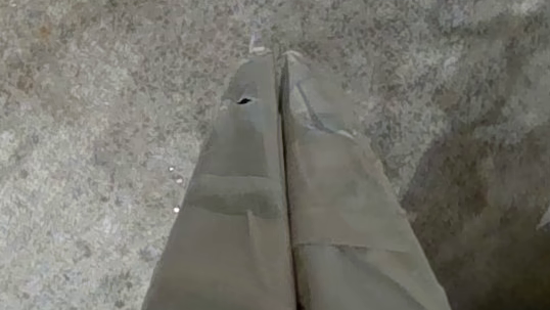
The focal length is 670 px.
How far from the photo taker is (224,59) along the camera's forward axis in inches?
19.18

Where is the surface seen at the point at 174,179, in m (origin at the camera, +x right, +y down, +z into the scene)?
(-0.080, 0.019, 0.513)

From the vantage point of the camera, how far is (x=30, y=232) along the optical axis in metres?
0.52

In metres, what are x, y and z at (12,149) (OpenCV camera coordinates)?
(-0.203, -0.004, 0.495)

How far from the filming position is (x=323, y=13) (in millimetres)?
482

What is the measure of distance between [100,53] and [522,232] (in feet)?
1.17

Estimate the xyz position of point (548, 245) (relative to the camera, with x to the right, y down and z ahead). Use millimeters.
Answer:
(213, 70, 549)

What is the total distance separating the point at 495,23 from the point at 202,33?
0.701 ft

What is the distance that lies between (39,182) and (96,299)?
10.8 centimetres

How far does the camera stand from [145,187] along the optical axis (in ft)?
1.68

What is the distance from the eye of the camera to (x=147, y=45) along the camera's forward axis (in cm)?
47.9

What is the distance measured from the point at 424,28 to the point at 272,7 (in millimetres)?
113

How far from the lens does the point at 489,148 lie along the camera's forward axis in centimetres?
52.2

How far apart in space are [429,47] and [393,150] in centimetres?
8.3

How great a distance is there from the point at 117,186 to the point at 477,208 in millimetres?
282

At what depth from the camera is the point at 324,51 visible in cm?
49.1

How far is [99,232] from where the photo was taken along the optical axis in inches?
20.45

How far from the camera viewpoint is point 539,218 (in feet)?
1.78
